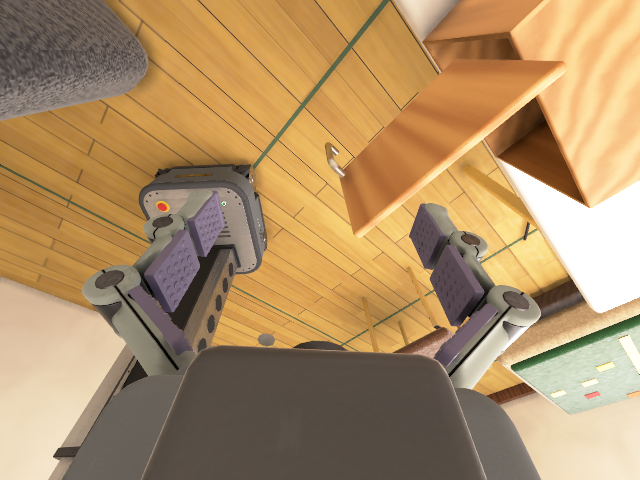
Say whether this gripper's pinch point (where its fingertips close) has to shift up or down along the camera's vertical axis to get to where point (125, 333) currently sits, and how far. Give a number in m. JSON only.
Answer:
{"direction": "down", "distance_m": 0.043}

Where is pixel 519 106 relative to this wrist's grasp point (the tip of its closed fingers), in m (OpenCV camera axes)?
(0.121, -0.066, 0.012)

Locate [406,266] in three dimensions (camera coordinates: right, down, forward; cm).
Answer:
(52.6, 16.1, 152.3)

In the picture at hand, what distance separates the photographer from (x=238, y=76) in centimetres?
92.2

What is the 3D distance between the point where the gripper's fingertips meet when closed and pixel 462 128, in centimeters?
12.1

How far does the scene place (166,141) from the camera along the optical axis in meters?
1.047

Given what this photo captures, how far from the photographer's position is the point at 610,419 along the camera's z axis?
207.5 cm

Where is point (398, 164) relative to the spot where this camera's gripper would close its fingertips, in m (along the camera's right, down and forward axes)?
(0.067, -0.049, 0.071)

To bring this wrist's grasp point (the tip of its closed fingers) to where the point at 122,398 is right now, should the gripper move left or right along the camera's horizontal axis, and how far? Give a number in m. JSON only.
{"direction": "left", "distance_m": 0.034}

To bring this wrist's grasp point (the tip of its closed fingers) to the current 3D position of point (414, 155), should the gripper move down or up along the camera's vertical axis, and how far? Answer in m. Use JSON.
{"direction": "up", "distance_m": 0.053}

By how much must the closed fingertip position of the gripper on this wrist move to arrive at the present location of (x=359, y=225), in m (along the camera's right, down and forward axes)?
(0.033, 0.003, 0.065)

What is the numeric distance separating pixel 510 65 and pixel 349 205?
149 millimetres

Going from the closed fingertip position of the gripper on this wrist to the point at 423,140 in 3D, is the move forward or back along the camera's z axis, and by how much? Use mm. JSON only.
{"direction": "forward", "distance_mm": 63}

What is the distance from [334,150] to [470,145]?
186mm

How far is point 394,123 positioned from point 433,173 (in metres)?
0.118

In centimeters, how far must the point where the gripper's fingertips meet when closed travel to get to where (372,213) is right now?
7.4

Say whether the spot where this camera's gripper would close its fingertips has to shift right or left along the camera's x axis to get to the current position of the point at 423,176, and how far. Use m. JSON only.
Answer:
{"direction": "right", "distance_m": 0.074}

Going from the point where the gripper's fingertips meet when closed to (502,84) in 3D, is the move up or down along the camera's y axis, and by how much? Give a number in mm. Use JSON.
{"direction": "up", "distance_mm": 89}

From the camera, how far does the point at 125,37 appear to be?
2.454 ft

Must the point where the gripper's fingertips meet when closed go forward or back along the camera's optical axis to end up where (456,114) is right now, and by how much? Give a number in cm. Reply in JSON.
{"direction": "forward", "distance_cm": 4.8}
